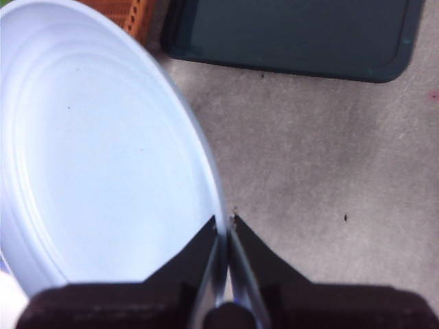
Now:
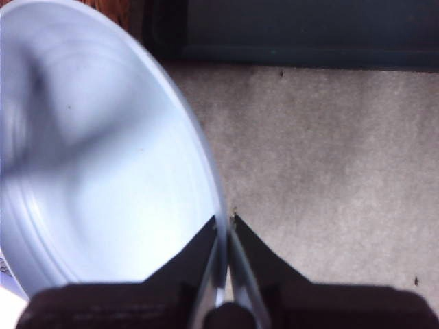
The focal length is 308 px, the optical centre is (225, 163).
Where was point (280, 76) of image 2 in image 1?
[262, 78]
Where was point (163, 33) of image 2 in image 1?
[177, 38]
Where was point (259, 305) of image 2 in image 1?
on the gripper
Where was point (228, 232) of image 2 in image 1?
on the gripper
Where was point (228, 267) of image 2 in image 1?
on the gripper
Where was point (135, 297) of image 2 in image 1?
on the gripper
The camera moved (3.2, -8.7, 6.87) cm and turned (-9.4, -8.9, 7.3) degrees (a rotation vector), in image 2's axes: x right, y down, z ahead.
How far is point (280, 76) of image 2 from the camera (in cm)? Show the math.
Same point in image 1: (262, 78)
Lens distortion: small
With the camera's turn undone = (262, 78) rotated by (9.4, 8.9, -7.3) degrees = (300, 9)
Disparity in y = 9 - 76 = -67 px
Pixels from centre = 9 - 163 = -154 px
Depth = (focal length * move down - pixels from centre * move ahead) / disparity = (308 * (-8.7) - (-154) * 6.87) / (-67) = (-2679.6 - (-1057.98)) / (-67) = -1621.62 / (-67) = 24.2 cm
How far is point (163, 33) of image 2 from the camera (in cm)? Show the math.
Same point in image 1: (177, 38)
Lens distortion: small
With the camera's turn undone = (177, 38) rotated by (9.4, 8.9, -7.3) degrees = (203, -18)
Disparity in y = -18 - 33 = -51 px
Pixels from centre = -18 - 163 = -181 px
Depth = (focal length * move down - pixels from centre * move ahead) / disparity = (308 * (-8.7) - (-181) * 6.87) / (-51) = (-2679.6 - (-1243.47)) / (-51) = -1436.13 / (-51) = 28.2 cm
